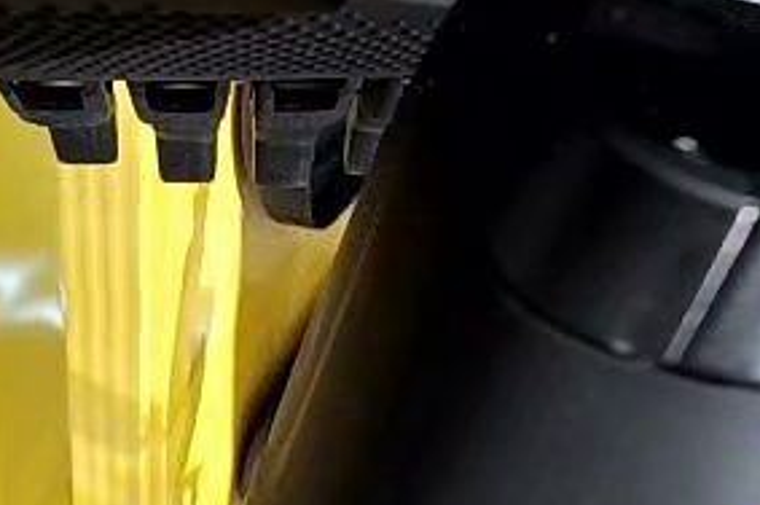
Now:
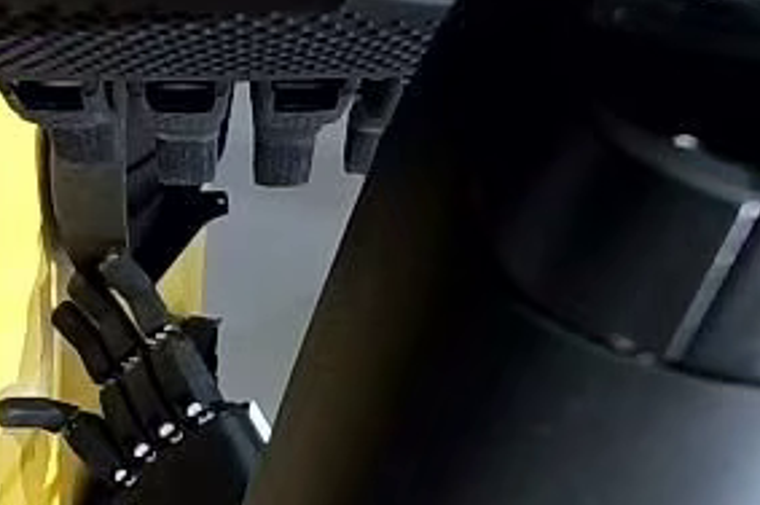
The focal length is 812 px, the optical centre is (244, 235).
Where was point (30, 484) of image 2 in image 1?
[198, 390]
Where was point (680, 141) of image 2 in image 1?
on the gripper
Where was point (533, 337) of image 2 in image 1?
on the gripper
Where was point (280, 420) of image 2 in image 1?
on the gripper
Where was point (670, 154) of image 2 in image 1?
on the gripper
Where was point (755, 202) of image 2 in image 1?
on the gripper
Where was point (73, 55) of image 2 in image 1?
on the gripper
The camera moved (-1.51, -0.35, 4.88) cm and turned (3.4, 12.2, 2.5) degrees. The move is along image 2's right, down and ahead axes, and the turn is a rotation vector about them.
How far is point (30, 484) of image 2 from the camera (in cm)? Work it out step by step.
Match in image 1: (198, 390)
Lens distortion: small
With the camera's turn undone = (198, 390) rotated by (-3.4, -12.2, -2.5) degrees = (26, 453)
Disparity in y = 453 - 484 = -31 px
Pixels from centre = 453 - 235 = 218 px
Depth = (focal length × move down - pixels from centre × move ahead) / disparity = (812 × (-0.35) - 218 × 4.88) / (-31) = (-284.2 - 1063.84) / (-31) = -1348.04 / (-31) = 43.5 cm
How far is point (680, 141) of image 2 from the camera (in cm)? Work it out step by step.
Match in image 1: it moves with the camera, so can't triangulate
Depth ≈ 5.4 cm
